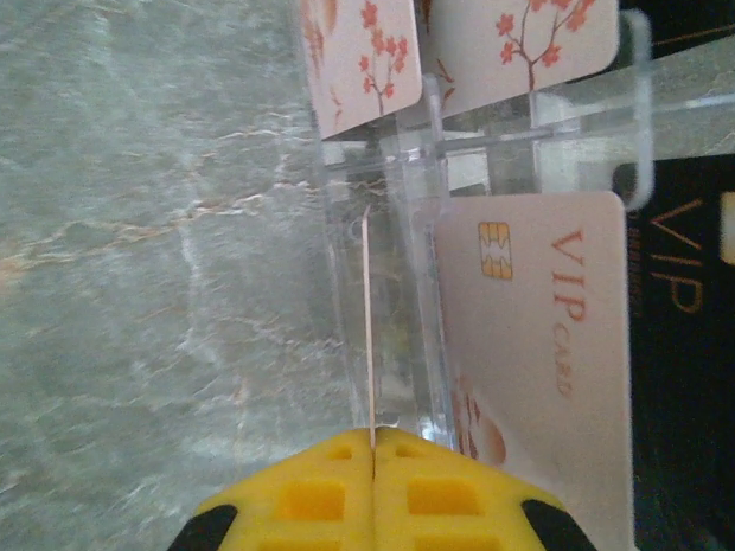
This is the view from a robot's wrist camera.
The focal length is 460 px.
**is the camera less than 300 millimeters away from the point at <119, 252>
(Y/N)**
Y

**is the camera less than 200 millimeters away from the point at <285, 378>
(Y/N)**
Y

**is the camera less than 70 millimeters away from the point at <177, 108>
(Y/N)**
N

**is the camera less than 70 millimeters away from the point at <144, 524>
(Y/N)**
N

